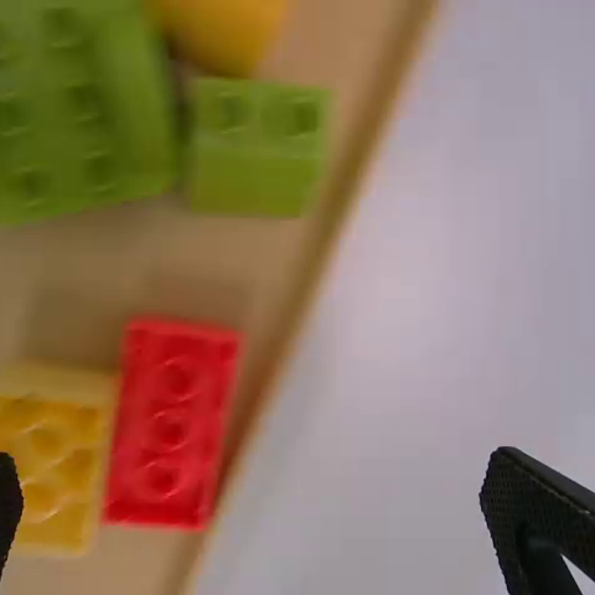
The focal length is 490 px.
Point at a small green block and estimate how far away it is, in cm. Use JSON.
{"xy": [259, 150], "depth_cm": 12.0}
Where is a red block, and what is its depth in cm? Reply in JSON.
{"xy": [174, 420], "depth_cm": 14.9}
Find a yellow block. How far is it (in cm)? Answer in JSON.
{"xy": [48, 465], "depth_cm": 13.4}
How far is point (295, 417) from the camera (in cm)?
16.7
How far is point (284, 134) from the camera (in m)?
0.119
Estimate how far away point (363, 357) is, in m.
0.165
